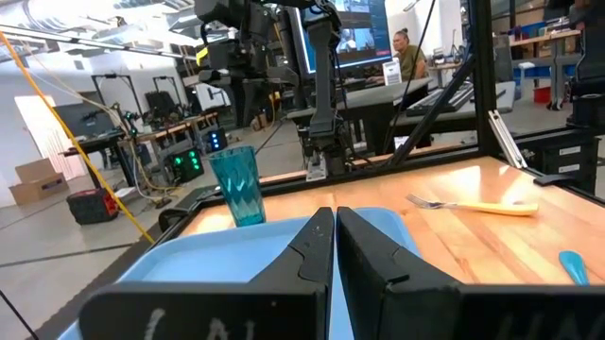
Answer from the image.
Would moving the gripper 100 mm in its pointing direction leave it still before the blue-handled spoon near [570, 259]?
Yes.
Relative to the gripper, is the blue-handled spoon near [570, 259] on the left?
No.
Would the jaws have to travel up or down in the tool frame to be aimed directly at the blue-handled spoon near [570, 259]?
Down.
